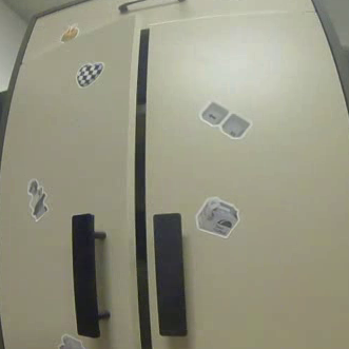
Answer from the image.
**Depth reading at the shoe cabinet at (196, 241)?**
~35.1cm

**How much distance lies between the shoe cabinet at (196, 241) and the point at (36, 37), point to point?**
~52.1cm

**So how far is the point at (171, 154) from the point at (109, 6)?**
~37.4cm

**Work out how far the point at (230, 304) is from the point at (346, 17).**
~128.8cm

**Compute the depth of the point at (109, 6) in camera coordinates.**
~53.2cm

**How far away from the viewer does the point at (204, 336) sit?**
~31.7cm

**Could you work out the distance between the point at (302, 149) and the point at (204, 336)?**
~25.7cm

